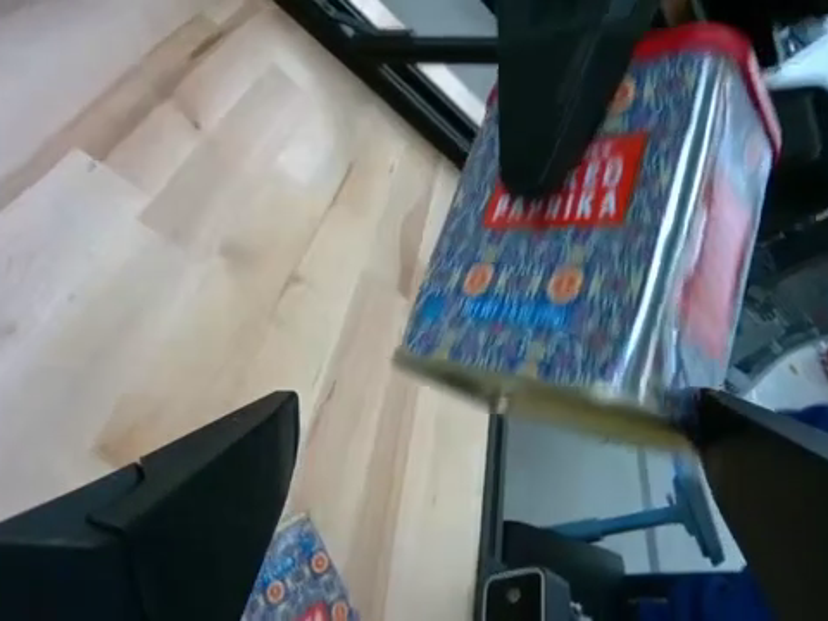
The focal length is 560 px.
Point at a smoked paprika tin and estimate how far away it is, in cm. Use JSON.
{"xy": [578, 299], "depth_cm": 10.1}
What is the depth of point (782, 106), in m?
0.17
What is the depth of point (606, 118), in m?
0.11
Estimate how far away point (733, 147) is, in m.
0.11
